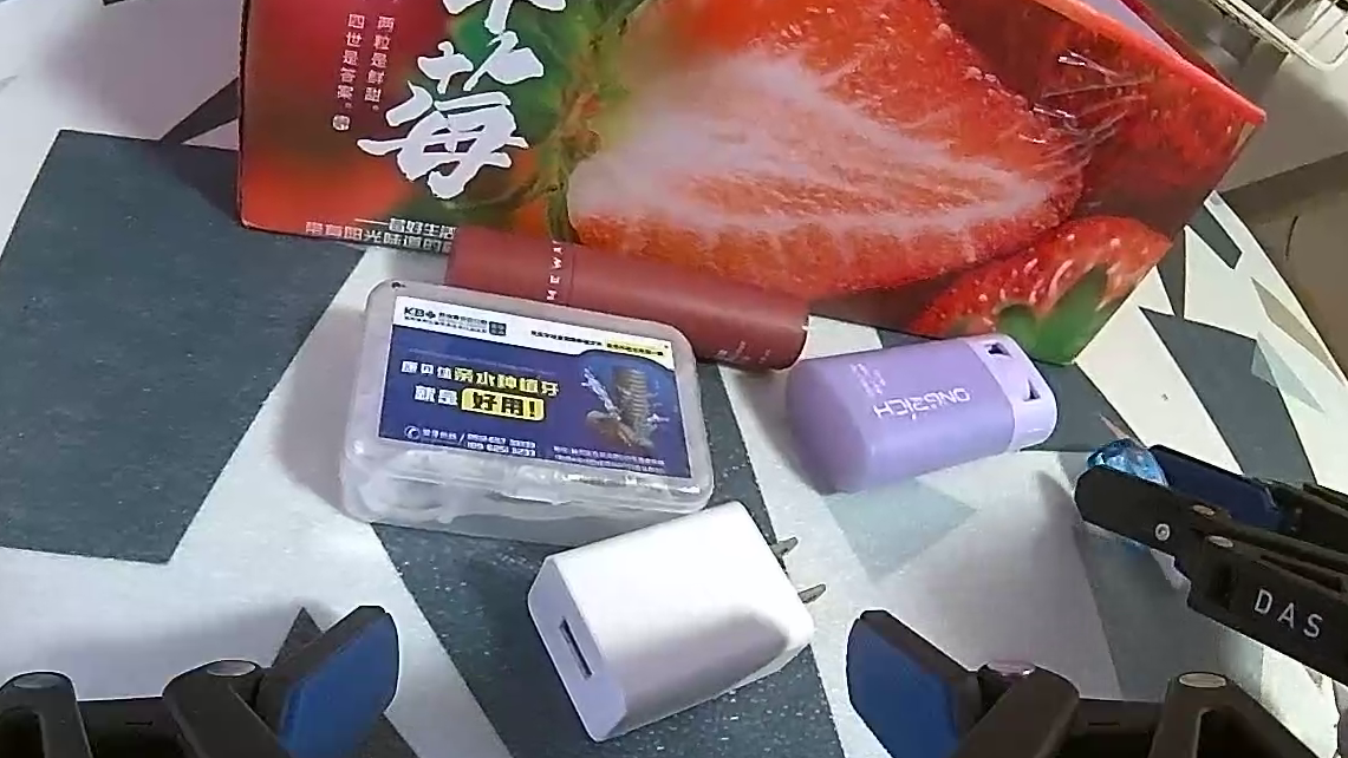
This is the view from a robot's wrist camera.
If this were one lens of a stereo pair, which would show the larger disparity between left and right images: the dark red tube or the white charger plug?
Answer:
the white charger plug
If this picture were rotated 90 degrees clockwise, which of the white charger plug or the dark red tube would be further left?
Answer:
the white charger plug
